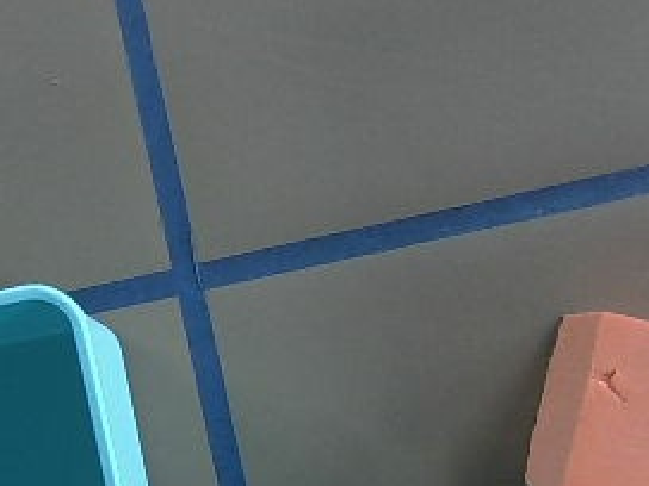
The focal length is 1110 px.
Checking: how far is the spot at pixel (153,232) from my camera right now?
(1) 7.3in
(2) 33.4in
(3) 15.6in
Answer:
(3)
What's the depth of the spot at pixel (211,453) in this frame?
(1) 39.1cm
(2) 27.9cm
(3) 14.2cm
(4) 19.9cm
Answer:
(1)
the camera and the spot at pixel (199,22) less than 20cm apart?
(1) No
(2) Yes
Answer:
(1)
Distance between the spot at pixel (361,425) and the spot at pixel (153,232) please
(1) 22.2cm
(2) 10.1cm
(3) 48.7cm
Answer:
(2)
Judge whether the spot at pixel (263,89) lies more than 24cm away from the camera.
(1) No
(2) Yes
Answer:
(2)
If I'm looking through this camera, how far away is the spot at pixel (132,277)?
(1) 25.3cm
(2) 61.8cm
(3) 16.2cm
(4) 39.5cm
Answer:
(4)
